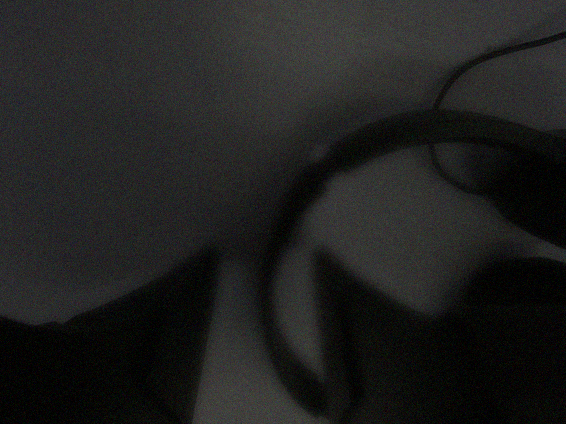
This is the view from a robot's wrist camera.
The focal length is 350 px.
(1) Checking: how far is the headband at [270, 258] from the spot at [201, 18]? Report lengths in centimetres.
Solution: Approximately 9.0 cm.
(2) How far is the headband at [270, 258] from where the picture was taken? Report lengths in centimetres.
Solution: 14.3 cm or so.
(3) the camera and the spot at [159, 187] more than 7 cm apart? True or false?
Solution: true
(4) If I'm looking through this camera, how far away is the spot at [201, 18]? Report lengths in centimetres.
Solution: About 11.1 cm.
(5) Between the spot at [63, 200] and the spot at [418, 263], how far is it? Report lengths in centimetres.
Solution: Close to 16.6 cm.
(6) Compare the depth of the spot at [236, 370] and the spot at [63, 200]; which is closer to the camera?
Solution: Looks like the spot at [63, 200].
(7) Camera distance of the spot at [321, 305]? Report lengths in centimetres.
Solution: The camera is 11.7 cm from the spot at [321, 305].
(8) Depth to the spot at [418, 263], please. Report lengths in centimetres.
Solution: Approximately 18.3 cm.
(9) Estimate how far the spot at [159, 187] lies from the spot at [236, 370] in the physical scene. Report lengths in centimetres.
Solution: Approximately 11.2 cm.
